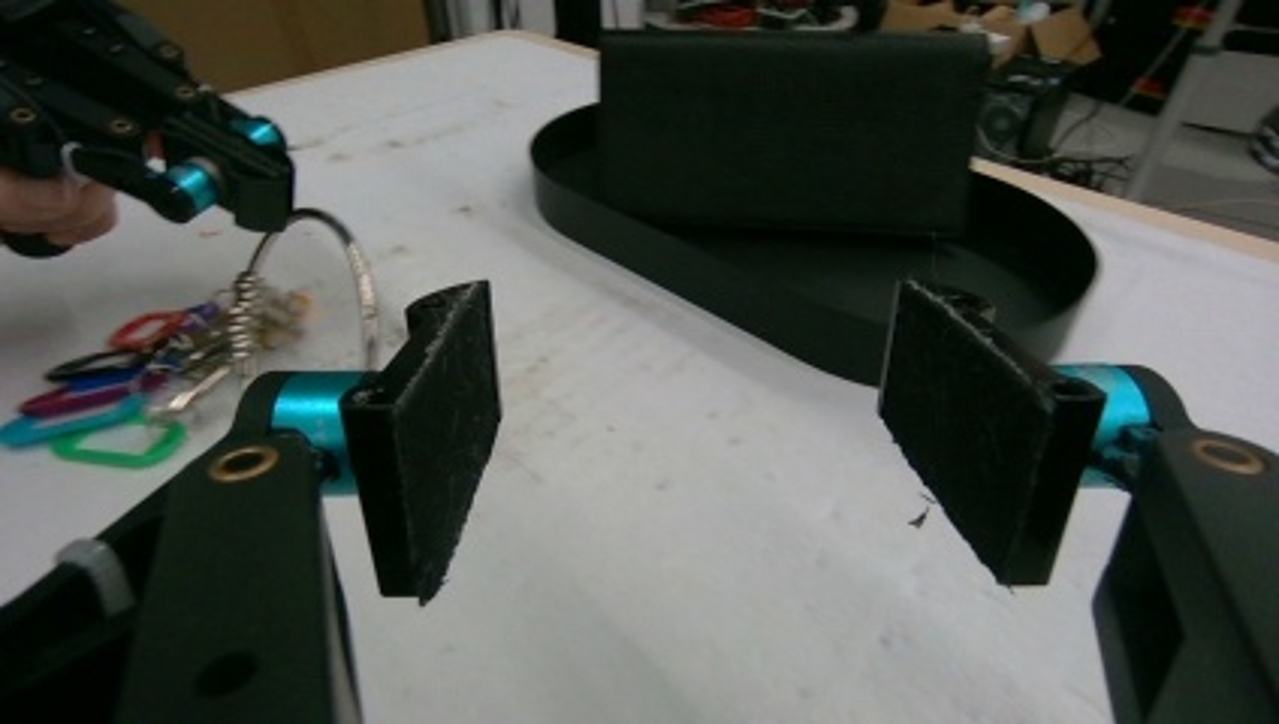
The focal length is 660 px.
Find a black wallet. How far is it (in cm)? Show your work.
Location: (770, 128)
Edge pixels: (598, 130), (972, 134)
Size in the image = √((972 − 598)² + (134 − 130)²) = 374 px
Real size ≈ 18.1 cm
Depth = focal length × real size ÷ size in the image = 660 × 18.1 ÷ 374 = 31.9 cm
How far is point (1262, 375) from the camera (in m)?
0.258
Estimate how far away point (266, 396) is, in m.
0.087
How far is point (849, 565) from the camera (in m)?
0.194
